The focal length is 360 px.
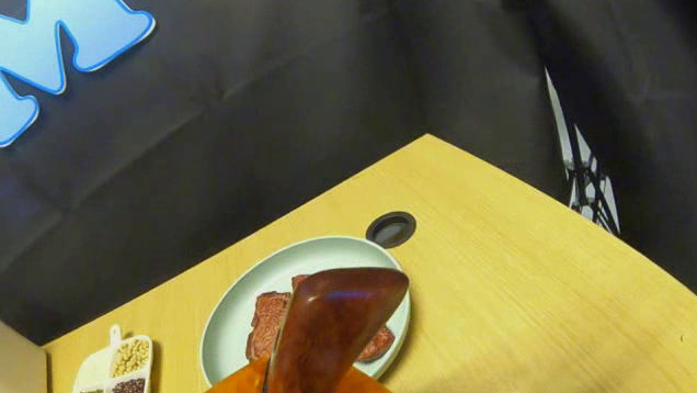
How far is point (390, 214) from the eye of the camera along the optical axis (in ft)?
1.317

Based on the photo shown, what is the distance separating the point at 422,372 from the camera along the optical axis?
0.743ft

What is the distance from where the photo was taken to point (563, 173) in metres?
0.692

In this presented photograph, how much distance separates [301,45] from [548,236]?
0.448 m

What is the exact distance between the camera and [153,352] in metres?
0.343

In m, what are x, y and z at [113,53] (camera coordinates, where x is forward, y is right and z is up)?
(0.420, -0.353, 0.263)

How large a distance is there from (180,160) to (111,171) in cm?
12.1

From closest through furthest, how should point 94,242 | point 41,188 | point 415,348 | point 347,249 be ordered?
point 415,348 < point 347,249 < point 41,188 < point 94,242

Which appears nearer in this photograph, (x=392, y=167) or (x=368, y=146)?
(x=392, y=167)

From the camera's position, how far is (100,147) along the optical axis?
0.458 metres

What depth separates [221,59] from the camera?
480 millimetres

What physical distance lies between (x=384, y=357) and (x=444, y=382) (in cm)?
5.2

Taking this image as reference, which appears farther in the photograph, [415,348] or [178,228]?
[178,228]

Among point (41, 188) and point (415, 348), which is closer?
point (415, 348)

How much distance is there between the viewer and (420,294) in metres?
0.292

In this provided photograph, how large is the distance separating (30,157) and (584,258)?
0.752 m

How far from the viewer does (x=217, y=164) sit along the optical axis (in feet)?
1.762

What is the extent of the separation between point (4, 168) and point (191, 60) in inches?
15.58

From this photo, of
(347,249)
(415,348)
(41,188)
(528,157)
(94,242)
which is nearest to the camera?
(415,348)

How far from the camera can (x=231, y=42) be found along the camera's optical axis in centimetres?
47.3

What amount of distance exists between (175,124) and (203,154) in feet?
0.231

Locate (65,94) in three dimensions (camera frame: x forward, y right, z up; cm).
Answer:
(40.8, -44.0, 19.4)

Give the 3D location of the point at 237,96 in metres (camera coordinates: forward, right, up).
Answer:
(0.507, -0.166, 0.178)
